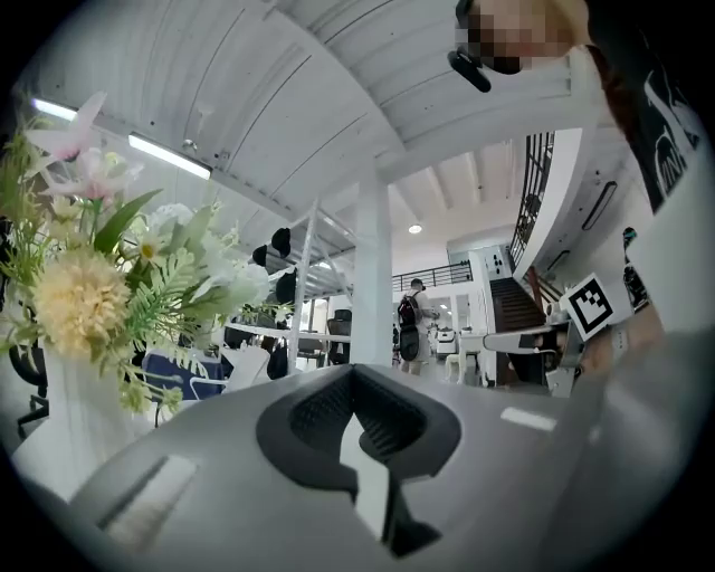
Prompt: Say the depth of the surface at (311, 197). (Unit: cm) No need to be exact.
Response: 237 cm

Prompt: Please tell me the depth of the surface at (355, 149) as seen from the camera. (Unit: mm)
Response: 1625 mm

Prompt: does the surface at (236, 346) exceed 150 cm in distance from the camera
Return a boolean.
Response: true

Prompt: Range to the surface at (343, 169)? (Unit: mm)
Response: 1899 mm

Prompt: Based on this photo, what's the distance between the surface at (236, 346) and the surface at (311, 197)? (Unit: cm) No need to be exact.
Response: 264 cm

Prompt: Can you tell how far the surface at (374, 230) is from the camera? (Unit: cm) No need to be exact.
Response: 135 cm

